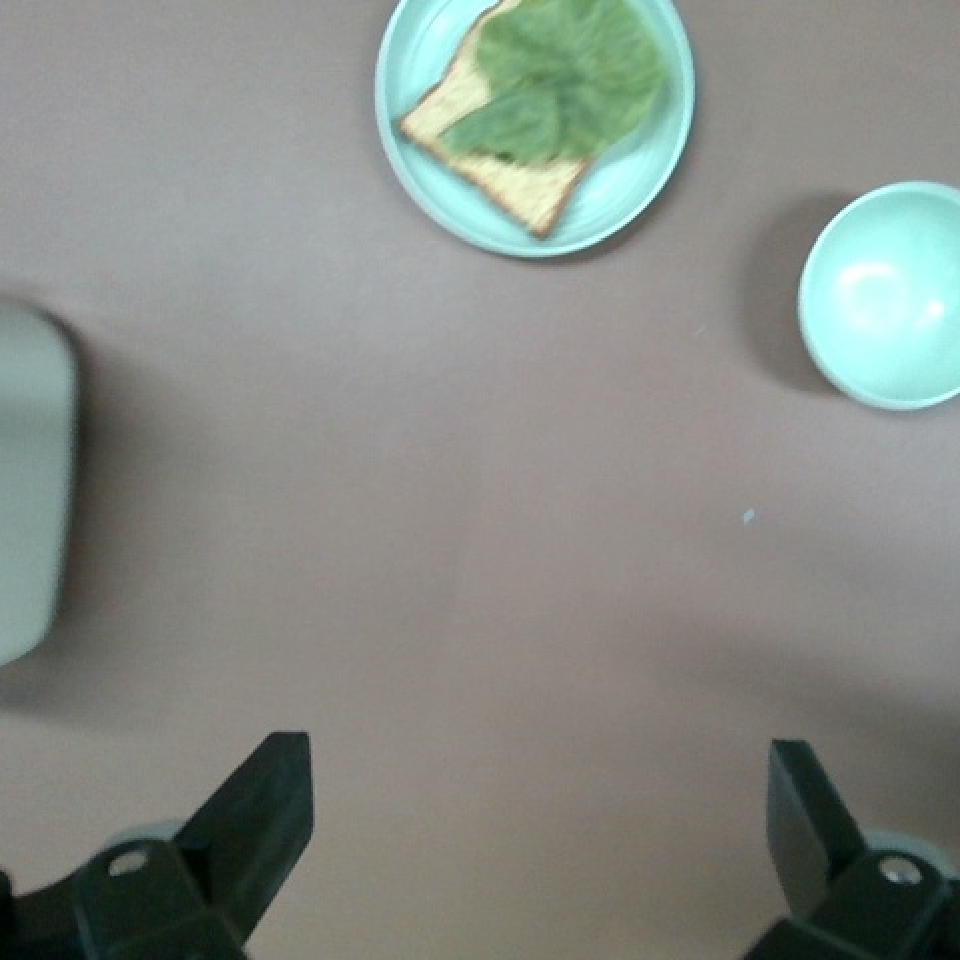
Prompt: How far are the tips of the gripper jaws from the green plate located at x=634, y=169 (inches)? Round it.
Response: The fingertips are 17 inches from the green plate located at x=634, y=169.

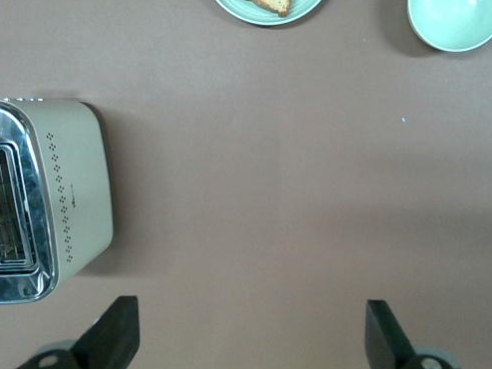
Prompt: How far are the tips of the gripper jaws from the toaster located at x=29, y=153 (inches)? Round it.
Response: The fingertips are 16 inches from the toaster located at x=29, y=153.

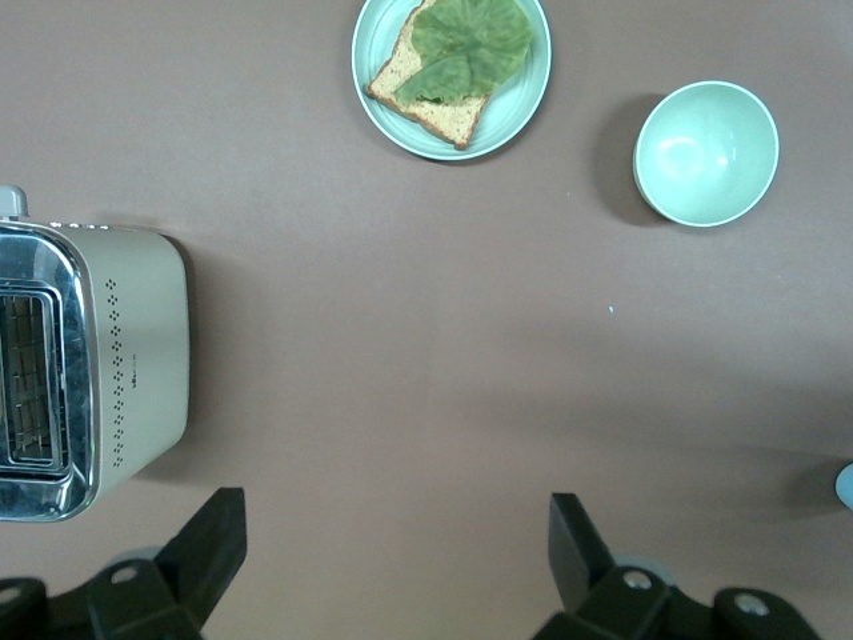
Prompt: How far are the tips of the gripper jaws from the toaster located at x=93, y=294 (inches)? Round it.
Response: The fingertips are 15 inches from the toaster located at x=93, y=294.

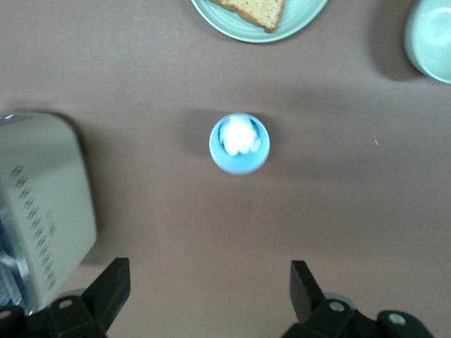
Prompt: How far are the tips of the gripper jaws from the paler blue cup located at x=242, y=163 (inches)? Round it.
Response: The fingertips are 9 inches from the paler blue cup located at x=242, y=163.

